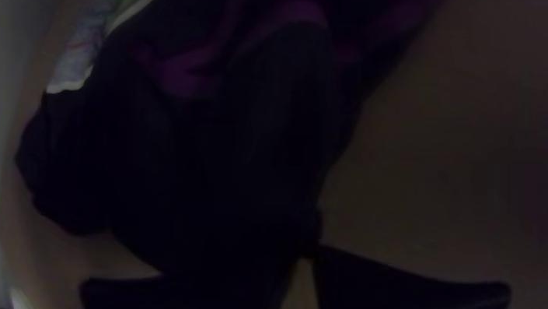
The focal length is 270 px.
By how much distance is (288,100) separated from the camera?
11.9 centimetres

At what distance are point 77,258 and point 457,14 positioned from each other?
35.6 cm

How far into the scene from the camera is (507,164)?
0.356ft

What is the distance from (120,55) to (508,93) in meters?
0.254

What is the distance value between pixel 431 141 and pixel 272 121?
84 millimetres

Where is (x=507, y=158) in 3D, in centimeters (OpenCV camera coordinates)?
(13.1, -0.2, 10.9)

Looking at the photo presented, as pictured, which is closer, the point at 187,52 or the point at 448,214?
the point at 448,214

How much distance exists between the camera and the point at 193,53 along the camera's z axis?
14.0cm

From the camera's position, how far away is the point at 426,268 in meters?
0.114

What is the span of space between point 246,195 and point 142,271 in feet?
0.358

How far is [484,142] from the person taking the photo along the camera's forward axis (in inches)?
4.53

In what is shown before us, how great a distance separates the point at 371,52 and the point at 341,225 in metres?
0.092

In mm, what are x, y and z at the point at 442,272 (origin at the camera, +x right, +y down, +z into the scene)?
(89, 61, 112)

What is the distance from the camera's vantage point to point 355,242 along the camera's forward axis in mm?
127

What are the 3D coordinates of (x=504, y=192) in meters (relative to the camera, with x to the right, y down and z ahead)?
(0.127, 0.018, 0.107)

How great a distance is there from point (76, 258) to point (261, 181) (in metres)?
0.205

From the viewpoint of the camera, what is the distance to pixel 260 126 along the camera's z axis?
12.1 cm

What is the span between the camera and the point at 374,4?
0.417 feet

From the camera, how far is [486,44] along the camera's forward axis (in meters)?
0.120
